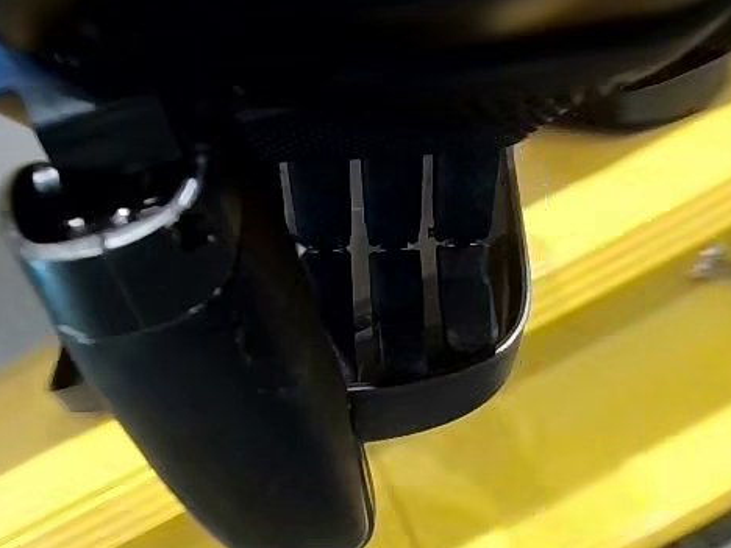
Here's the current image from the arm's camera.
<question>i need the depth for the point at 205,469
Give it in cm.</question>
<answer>Around 8.6 cm.</answer>
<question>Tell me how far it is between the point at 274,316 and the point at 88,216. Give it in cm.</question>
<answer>Around 3.1 cm.</answer>
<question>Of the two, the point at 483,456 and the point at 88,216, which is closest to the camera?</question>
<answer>The point at 88,216.</answer>
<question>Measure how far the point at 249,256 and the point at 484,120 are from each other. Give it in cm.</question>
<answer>Around 3.8 cm.</answer>
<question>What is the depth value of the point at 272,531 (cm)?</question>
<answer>Around 9.7 cm.</answer>
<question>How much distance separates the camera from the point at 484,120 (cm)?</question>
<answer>Around 5.9 cm.</answer>
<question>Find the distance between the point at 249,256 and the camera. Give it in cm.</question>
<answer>Around 7.2 cm.</answer>
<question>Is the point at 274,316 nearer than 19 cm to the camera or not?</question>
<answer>Yes.</answer>
